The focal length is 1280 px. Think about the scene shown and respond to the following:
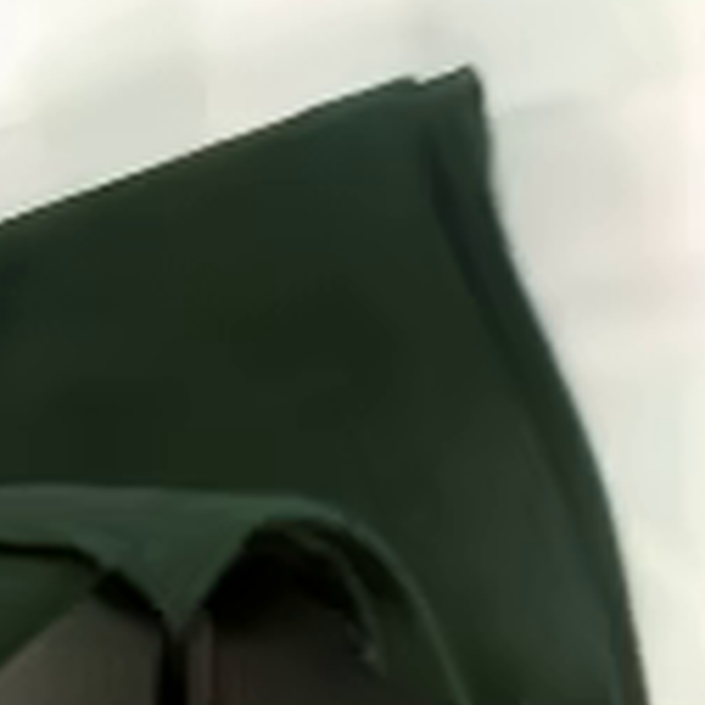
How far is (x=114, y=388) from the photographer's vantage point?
0.230 metres

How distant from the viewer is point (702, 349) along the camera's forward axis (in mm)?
201

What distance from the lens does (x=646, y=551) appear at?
206mm

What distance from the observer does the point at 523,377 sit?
0.692ft

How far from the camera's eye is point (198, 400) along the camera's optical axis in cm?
22.5

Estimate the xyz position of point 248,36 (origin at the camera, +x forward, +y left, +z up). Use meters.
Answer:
(0.227, 0.018, 0.056)

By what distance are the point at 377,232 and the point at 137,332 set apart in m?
0.048

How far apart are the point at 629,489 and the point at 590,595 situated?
0.018 meters

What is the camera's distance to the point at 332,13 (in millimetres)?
220

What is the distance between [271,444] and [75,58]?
3.35 inches

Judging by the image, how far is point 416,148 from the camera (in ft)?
0.705

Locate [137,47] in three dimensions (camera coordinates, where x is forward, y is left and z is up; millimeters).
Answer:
(236, 40, 57)

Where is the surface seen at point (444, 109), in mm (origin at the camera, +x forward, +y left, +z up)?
(213, -15, 40)

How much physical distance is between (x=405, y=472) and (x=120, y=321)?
5.9 centimetres

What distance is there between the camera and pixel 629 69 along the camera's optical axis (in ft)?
0.661

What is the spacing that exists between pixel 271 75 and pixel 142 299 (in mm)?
46

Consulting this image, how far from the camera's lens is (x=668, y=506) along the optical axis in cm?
20.4

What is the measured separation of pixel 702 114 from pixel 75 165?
114 millimetres
